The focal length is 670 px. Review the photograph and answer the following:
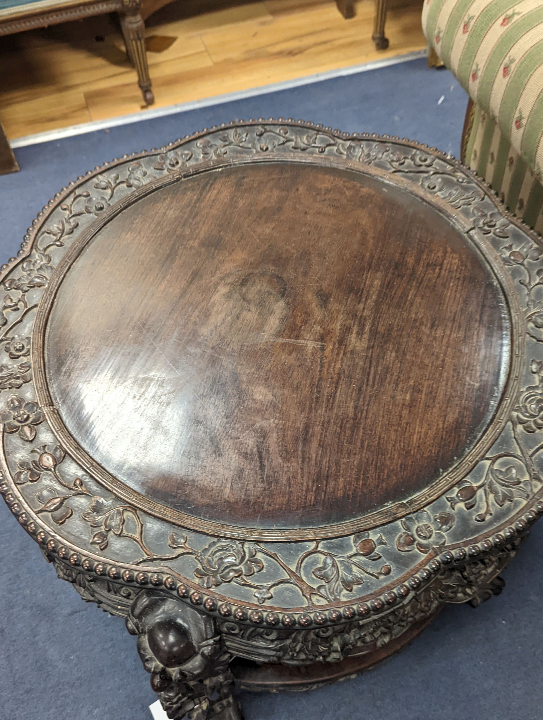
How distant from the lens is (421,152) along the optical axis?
1284 millimetres

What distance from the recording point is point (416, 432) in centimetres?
91

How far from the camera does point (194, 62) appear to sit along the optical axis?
99.0 inches

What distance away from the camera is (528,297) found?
1053 mm

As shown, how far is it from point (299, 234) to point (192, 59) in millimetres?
1665

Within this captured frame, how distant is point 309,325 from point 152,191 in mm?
447

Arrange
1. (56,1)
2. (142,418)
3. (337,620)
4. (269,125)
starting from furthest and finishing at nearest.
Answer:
(56,1)
(269,125)
(142,418)
(337,620)

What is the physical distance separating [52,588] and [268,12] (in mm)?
2311

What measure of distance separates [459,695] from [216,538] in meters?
0.61

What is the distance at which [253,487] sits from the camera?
871mm

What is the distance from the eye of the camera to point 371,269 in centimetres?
109

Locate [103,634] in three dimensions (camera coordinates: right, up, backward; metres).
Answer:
(-0.31, -0.51, -1.22)

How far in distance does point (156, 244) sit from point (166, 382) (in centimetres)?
30

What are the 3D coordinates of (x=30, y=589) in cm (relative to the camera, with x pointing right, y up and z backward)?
(-47, -45, -129)

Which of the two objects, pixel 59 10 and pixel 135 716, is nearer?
pixel 135 716

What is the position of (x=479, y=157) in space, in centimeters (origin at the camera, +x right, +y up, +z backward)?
(52, 51, -173)

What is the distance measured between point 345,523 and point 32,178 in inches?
67.6

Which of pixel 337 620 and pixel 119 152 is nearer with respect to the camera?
pixel 337 620

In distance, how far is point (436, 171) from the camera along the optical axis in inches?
49.1

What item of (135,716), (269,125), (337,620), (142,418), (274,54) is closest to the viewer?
(337,620)

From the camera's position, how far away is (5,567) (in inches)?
52.0

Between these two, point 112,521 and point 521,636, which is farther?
point 521,636

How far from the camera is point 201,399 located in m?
0.95
